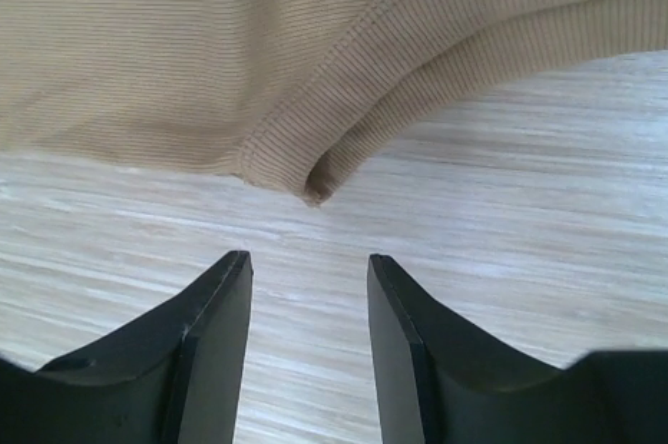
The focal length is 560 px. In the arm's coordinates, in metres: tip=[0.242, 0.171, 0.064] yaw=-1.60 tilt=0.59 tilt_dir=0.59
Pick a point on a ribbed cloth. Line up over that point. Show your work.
Ribbed cloth: at (245, 15)
Going straight down, the gripper lands at: (363, 194)
Offset right in the picture ≈ -0.042 m
Offset up in the picture ≈ 0.059 m
Picture right, in the arm's axes = (cos(yaw), sin(yaw)) = (cos(-1.60), sin(-1.60)) = (-0.029, -1.000)
Picture up, in the arm's axes = (-sin(yaw), cos(yaw)) = (1.000, -0.029)
Move = offset right × picture right + offset up × picture up = -0.042 × (-0.029, -1.000) + 0.059 × (1.000, -0.029) = (0.060, 0.040) m
Goal = tip + move = (0.242, 0.171) + (0.060, 0.040) = (0.302, 0.211) m
Distance to move = √(0.060² + 0.040²) = 0.072 m
Lined up to begin with (within 0.02 m)? 0.072 ≥ 0.02, so no
